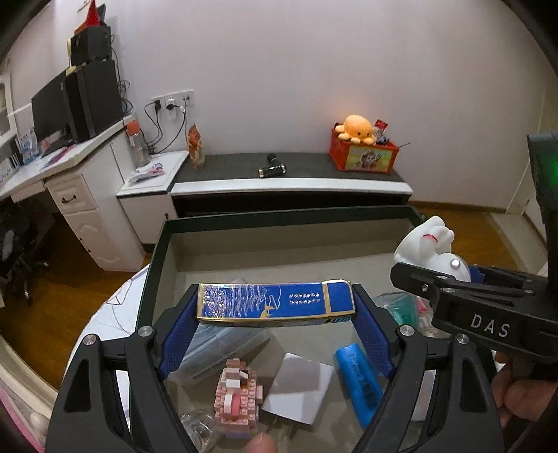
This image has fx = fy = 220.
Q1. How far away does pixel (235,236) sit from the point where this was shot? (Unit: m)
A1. 0.217 m

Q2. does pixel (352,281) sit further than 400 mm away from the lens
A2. no

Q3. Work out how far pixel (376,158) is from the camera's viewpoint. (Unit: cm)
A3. 96.4 cm

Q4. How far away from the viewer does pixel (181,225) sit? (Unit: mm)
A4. 198 mm

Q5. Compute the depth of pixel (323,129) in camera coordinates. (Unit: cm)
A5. 107.1 cm

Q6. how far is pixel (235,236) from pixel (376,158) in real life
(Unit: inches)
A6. 39.6 in

